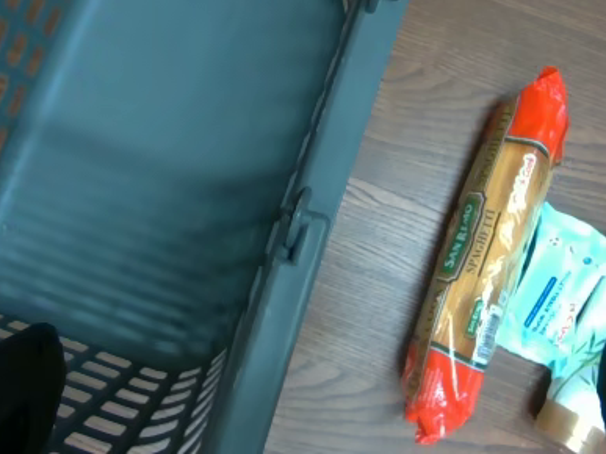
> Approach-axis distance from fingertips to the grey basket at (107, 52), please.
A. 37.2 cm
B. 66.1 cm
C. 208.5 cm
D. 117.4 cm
A
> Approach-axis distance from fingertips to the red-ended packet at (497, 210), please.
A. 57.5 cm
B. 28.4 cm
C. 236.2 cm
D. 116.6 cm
B
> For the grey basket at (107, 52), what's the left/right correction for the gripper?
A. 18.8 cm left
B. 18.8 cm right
A
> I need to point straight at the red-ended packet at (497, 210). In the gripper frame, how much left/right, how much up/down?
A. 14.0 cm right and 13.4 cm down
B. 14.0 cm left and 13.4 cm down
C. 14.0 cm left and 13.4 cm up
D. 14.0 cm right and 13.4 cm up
A
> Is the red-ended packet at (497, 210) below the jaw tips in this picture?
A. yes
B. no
B
